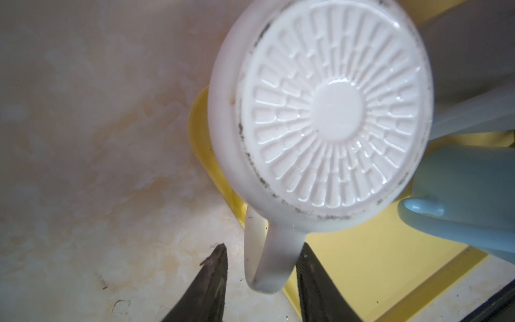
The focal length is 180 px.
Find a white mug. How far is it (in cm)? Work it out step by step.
Pixel: (320, 97)
Edges: (213, 146), (425, 146)
Size in pixels = 425 − 213 = 212 px
Physical size ≈ 8.2 cm
Distance = focal length × physical size ÷ size in pixels = 180 × 8.2 ÷ 212 = 7.0 cm
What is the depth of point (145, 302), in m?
0.149
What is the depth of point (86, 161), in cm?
13.1
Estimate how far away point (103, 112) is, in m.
0.129
